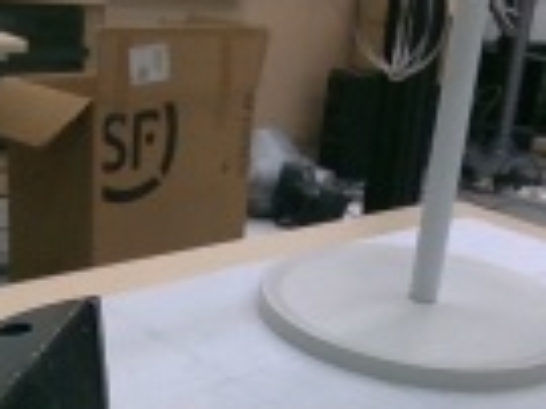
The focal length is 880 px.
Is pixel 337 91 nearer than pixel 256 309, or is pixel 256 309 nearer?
pixel 256 309

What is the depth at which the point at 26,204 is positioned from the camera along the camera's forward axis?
198.9 centimetres

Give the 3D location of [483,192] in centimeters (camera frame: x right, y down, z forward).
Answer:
(85.7, -4.7, 354.2)

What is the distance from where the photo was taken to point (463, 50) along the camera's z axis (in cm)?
51.1

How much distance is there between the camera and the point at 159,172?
1988mm

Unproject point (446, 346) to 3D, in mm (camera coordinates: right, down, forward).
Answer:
(100, 81, 493)

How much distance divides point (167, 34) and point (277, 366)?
152.5 centimetres

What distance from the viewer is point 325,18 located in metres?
3.601

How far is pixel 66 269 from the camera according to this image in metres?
1.937

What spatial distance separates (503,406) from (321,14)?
324.1 centimetres

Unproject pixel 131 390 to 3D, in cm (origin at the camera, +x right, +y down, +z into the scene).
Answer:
(-7.0, 9.3, 43.7)

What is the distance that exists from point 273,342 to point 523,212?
295.2cm

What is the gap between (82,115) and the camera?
1.831m

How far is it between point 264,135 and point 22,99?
1083 mm

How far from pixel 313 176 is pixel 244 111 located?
0.667 meters

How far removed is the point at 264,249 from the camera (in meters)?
0.700

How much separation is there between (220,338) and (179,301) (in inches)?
2.26

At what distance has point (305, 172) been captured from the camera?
275.6 cm

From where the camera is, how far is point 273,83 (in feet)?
11.419
